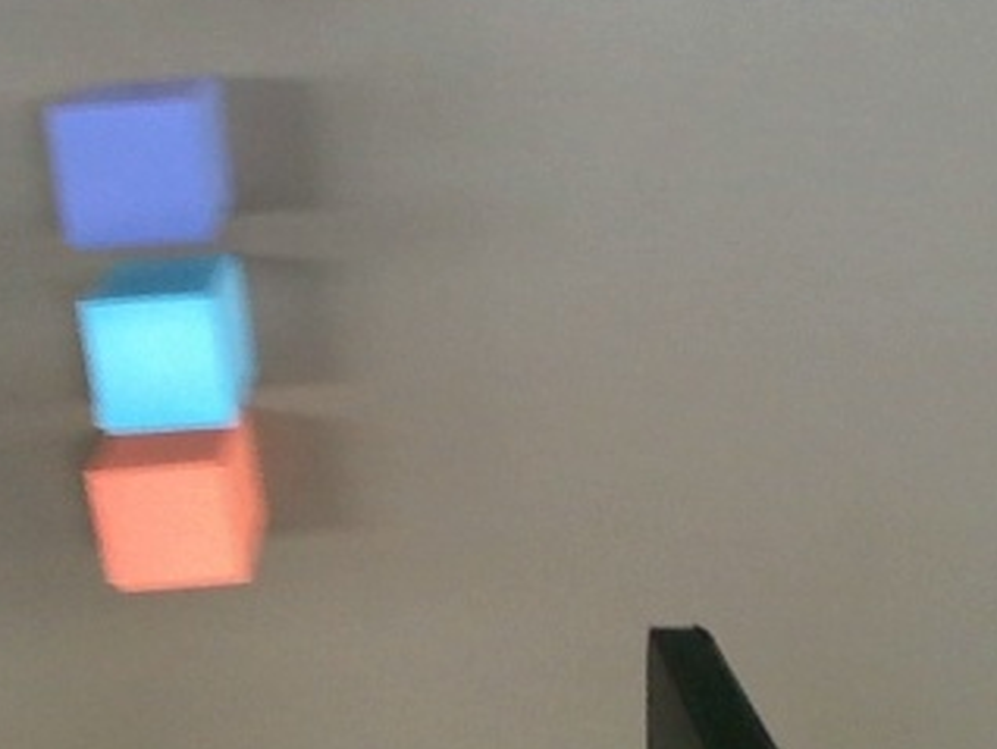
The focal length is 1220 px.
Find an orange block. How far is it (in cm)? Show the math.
Position in the image: (180, 499)
Edge pixels: (167, 434), (188, 587)
Span in the image = sqrt((188 - 167)**2 + (587 - 434)**2) = 154 px
True span ~ 7.1 cm
Distance = focal length * true span / span in the image = 1220 * 7.1 / 154 = 56.2 cm
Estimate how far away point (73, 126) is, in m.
0.505
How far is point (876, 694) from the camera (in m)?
0.631
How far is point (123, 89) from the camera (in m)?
0.552
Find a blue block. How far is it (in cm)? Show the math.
Position in the image: (164, 327)
Edge pixels: (161, 262), (172, 431)
Span in the image = sqrt((172 - 161)**2 + (431 - 262)**2) = 169 px
True span ~ 7.8 cm
Distance = focal length * true span / span in the image = 1220 * 7.8 / 169 = 56.3 cm
